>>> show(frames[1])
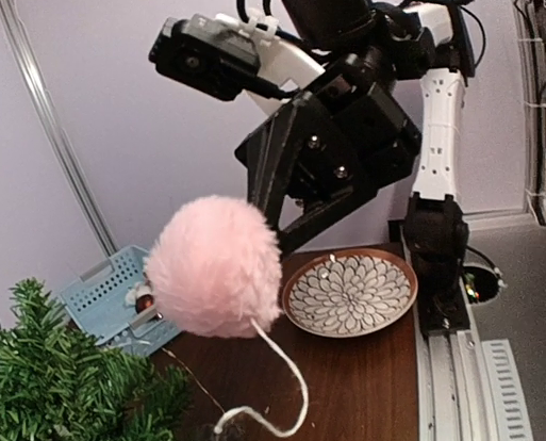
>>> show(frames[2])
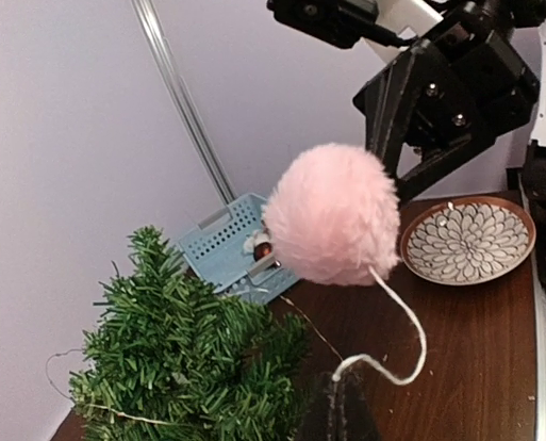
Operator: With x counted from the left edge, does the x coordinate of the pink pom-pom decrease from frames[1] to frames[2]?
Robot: no
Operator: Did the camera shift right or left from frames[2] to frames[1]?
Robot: right
